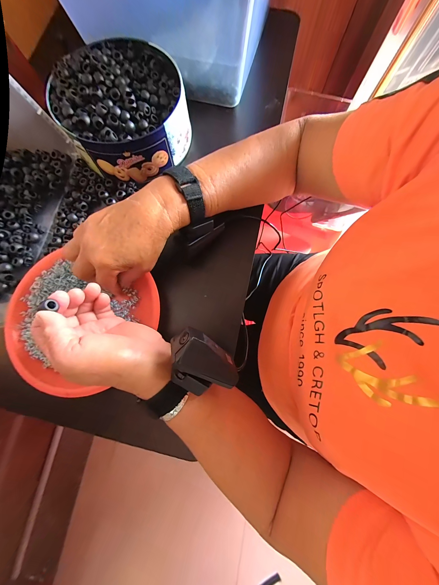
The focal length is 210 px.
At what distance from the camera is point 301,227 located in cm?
65.2

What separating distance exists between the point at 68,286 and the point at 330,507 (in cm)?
38.2

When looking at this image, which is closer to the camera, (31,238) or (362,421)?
(362,421)

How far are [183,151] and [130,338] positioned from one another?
1.021 feet

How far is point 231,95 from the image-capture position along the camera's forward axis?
0.36 meters

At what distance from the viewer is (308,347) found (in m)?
0.24

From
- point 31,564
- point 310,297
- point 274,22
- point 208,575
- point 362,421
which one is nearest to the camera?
point 362,421

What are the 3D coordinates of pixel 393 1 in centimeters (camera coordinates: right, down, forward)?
(41.9, -70.4, 51.6)

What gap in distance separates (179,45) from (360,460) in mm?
523

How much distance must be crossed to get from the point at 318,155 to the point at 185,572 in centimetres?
179.8

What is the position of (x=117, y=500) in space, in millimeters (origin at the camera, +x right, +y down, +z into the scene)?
(-525, 1066, 1094)

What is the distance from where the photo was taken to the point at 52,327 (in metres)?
0.18

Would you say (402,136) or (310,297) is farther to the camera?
(310,297)

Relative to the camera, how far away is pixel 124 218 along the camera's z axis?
22.5cm

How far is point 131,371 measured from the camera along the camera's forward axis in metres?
0.18

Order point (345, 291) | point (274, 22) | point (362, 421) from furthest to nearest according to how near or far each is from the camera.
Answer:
point (274, 22) > point (345, 291) > point (362, 421)

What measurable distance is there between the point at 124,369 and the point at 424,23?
880 millimetres

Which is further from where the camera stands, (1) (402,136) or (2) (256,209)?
(2) (256,209)

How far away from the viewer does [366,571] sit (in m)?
0.14

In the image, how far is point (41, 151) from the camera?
0.34 m

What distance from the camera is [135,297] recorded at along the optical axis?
0.980ft

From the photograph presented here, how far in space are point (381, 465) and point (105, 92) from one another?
493 millimetres

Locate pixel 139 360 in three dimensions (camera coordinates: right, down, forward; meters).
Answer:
(-0.070, 0.059, 0.186)
